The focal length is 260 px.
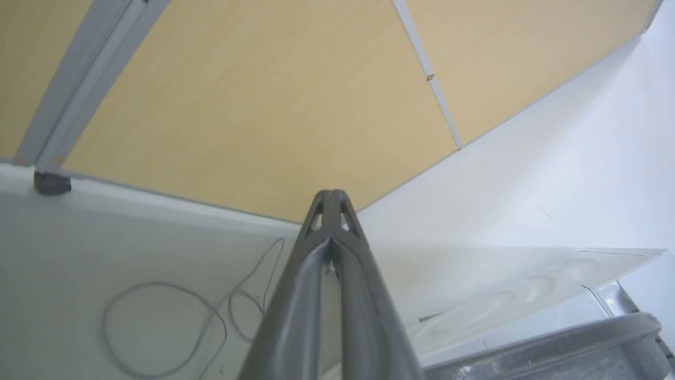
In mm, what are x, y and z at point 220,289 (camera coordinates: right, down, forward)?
(-337, 306, 741)

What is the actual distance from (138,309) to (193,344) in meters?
0.150

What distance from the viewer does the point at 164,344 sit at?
55.1cm

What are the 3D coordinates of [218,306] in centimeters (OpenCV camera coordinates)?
(-32.7, 33.8, 70.1)

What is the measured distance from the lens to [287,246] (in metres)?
1.068

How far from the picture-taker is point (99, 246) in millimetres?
579

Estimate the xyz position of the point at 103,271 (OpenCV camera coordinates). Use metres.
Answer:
(-0.523, 0.196, 0.554)

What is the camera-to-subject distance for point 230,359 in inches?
24.77

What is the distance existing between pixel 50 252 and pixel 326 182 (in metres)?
0.666

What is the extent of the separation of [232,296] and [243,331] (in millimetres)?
103

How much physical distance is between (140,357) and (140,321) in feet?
0.238

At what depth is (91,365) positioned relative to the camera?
43.7 cm

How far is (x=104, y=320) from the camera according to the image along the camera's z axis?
1.633ft

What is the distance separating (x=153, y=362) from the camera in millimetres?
514

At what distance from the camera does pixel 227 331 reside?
674 millimetres

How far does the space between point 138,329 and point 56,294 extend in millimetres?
167

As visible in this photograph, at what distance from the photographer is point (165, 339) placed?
0.561 m
